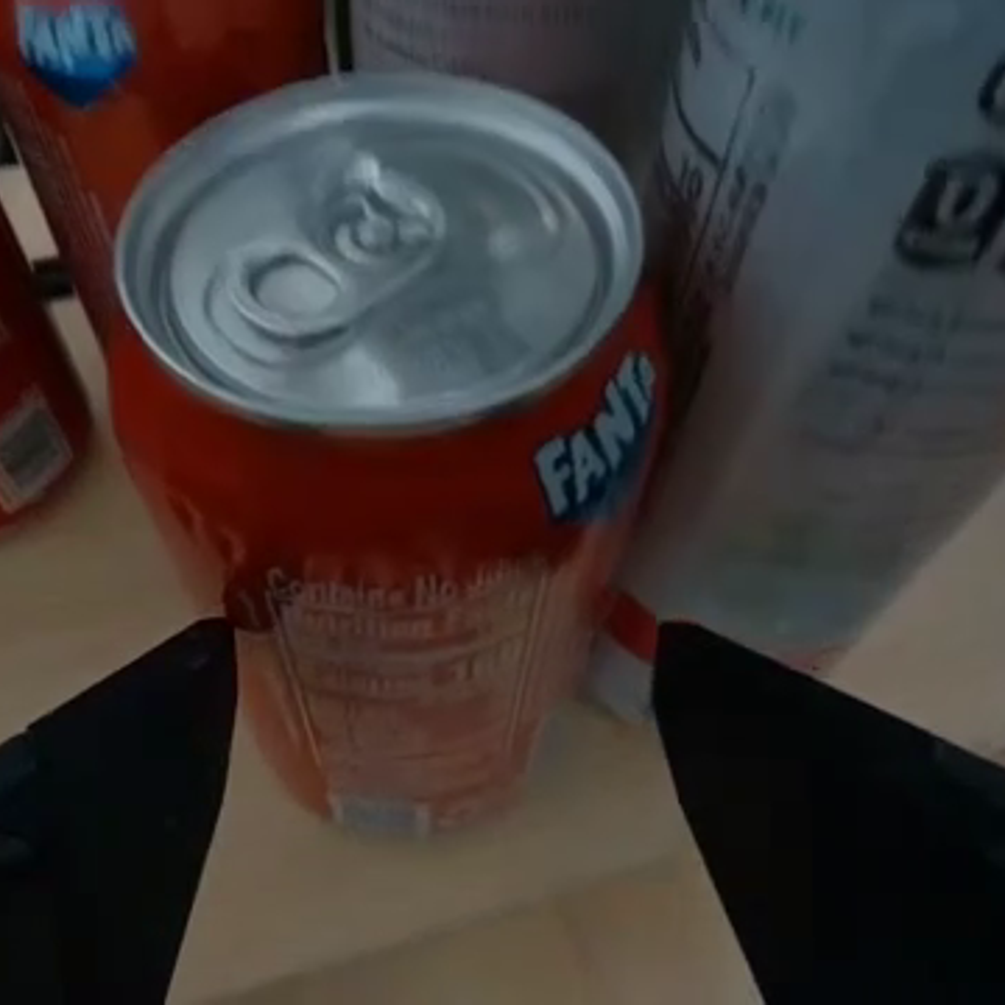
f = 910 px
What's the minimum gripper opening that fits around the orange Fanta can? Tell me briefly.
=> About 2.1 in.
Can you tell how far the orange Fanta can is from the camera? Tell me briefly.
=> 3.3 in.
